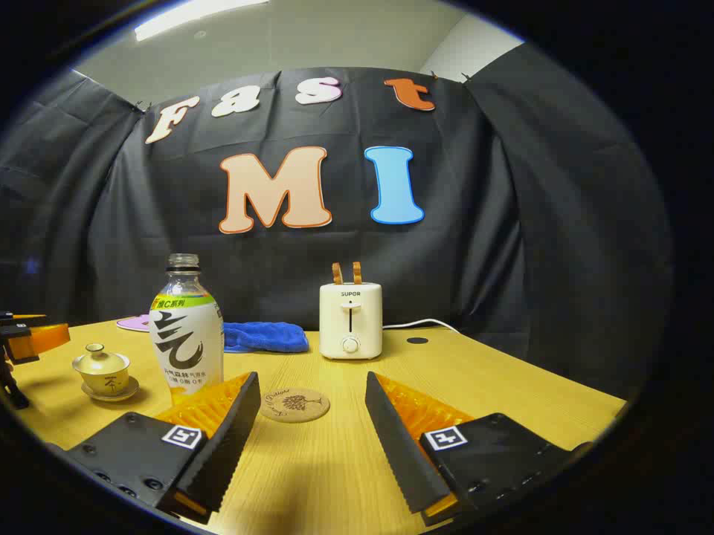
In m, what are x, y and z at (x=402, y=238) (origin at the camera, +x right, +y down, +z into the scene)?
(0.152, -0.109, 0.772)

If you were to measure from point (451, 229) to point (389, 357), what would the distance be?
52.4 cm

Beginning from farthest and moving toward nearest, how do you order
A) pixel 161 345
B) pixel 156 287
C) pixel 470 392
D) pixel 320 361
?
pixel 156 287 → pixel 320 361 → pixel 470 392 → pixel 161 345

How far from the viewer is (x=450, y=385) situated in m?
0.332

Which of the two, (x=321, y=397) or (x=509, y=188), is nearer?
(x=321, y=397)

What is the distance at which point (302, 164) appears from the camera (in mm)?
764

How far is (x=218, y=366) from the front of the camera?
160 mm

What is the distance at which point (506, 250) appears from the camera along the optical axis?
2.485 ft

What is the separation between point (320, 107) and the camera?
772mm

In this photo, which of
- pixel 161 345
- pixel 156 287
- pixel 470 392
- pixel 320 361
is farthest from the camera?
pixel 156 287

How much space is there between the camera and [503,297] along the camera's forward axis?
0.762 m

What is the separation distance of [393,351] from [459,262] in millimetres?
434

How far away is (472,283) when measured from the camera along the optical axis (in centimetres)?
76.7

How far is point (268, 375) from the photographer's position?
0.372m

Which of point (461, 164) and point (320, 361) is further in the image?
point (461, 164)

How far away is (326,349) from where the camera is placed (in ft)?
1.566

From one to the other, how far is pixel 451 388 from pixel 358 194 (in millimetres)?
690

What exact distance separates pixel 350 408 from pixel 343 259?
55.7 cm

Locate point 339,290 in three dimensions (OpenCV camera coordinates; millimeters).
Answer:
(-35, 54, 484)

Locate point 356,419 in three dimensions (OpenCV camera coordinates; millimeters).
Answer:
(8, 215, 245)

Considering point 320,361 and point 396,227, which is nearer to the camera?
point 320,361

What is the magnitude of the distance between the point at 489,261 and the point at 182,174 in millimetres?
1256

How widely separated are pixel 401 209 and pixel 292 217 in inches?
14.38
